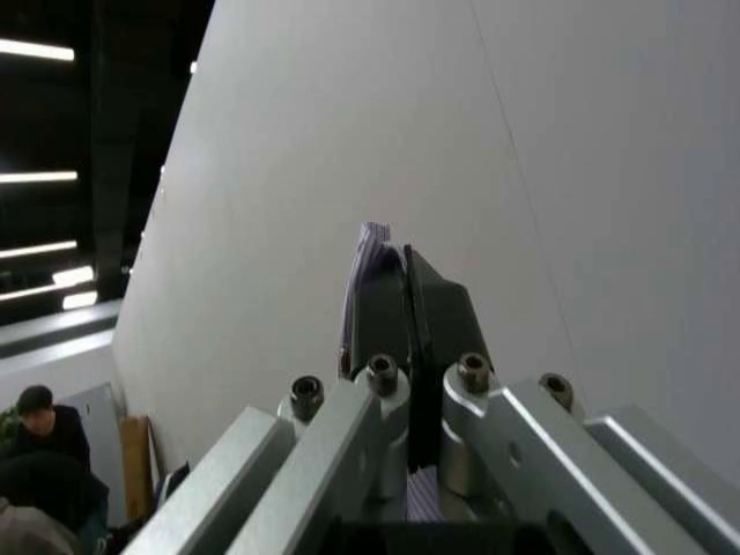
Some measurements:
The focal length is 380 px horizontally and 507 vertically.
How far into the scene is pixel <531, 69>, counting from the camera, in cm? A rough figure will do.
About 57 centimeters.
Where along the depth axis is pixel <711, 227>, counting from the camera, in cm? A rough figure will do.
The camera is 43 centimeters from pixel <711, 227>.
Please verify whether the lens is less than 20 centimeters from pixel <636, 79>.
Nope
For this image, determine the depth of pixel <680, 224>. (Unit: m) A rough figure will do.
0.45 meters, roughly.
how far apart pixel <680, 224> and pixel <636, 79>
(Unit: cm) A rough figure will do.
I get 15 centimeters.
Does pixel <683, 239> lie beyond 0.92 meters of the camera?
Nope
